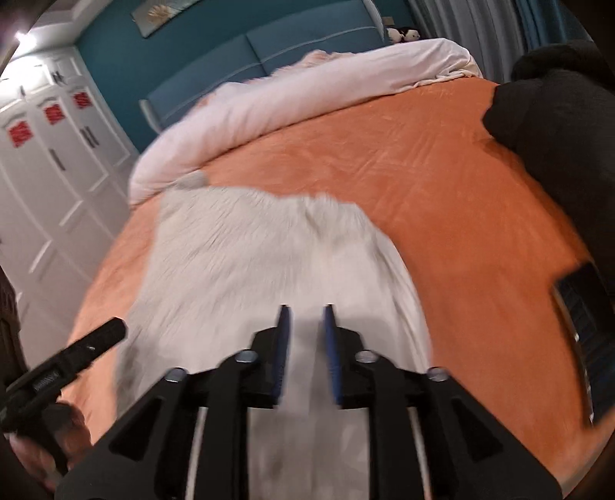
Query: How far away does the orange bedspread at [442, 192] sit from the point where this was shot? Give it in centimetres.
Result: About 27.9 cm.
